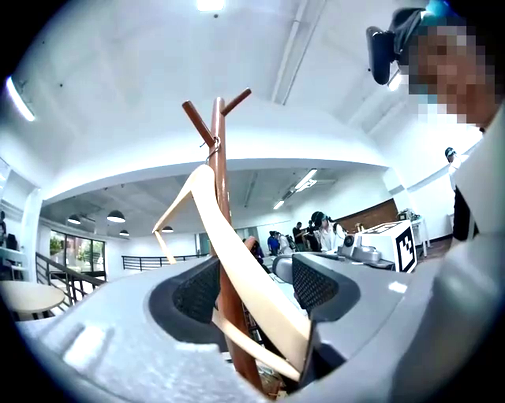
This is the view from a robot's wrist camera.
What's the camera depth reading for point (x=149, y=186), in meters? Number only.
3.25

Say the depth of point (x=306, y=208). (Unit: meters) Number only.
5.30

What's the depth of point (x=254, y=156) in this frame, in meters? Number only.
1.23

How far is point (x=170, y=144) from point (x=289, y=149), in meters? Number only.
1.43

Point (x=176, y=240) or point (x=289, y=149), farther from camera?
point (x=176, y=240)

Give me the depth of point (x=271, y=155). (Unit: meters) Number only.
1.28

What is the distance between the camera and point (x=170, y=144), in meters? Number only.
1.15

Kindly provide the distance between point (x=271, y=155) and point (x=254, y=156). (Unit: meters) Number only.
0.20

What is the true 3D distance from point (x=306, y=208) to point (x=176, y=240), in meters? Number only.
6.49

